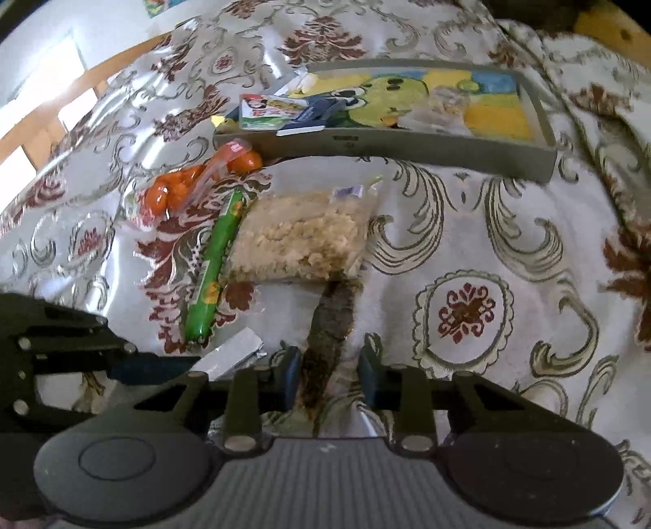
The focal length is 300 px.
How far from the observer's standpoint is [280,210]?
213mm

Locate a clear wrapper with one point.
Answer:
(327,325)

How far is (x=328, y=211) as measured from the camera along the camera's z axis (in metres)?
0.201

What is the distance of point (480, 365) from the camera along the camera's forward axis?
0.136 meters

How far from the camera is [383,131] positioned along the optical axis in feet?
0.727

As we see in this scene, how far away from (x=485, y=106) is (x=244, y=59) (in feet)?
1.397

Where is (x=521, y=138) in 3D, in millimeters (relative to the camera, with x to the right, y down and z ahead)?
(196, -147, 237)

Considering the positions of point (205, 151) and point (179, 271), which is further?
point (205, 151)

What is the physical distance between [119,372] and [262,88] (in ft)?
1.568

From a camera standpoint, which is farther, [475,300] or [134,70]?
[134,70]

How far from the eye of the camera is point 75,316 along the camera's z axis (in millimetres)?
124

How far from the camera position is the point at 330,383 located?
0.152m

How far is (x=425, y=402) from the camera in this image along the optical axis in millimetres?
75

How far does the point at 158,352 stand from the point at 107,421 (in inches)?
5.32

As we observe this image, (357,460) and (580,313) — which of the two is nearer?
(357,460)

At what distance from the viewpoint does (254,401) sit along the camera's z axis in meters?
0.075

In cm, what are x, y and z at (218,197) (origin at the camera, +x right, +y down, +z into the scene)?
(-10.3, -7.9, 25.8)

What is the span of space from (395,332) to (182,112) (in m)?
0.495
